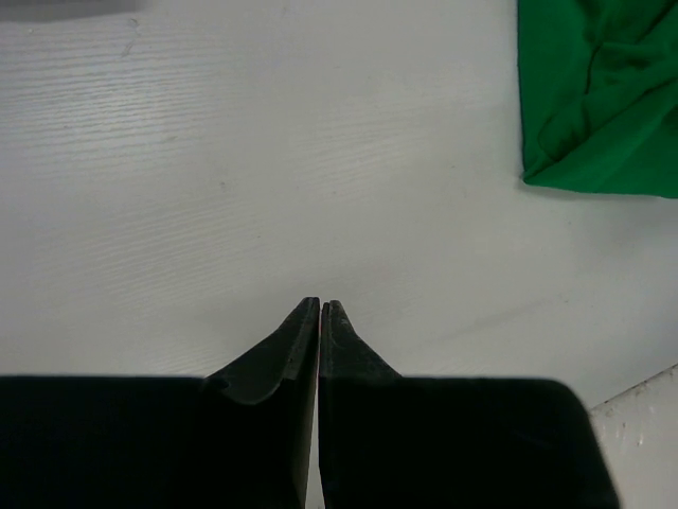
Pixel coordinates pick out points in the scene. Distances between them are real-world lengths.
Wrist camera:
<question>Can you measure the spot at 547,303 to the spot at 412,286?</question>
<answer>Around 14.4 cm</answer>
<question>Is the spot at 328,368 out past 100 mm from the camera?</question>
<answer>No</answer>
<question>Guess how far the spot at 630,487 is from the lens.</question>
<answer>Around 44.0 cm</answer>
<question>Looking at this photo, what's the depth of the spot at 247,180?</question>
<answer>Around 27.2 cm</answer>
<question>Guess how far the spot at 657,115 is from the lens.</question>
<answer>Around 33.7 cm</answer>
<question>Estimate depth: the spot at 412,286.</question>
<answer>Around 32.4 cm</answer>
